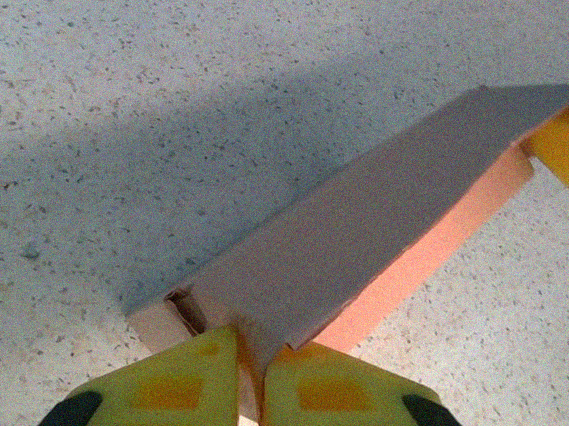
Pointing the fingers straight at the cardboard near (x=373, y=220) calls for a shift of 1.3 in right and 0.7 in up.
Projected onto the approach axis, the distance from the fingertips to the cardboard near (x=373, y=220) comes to 1.1 in.
